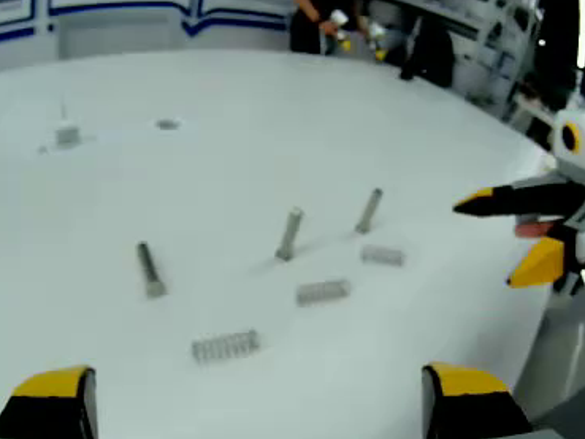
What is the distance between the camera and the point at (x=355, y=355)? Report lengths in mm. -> About 267 mm from the camera.
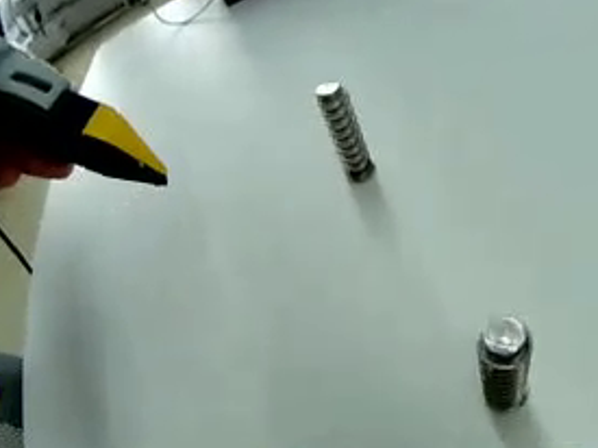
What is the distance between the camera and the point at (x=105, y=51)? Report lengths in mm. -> About 614 mm from the camera.
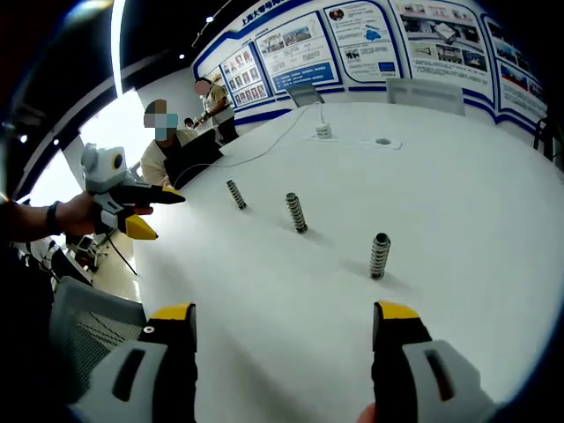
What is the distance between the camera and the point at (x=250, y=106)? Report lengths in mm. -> About 2939 mm from the camera.
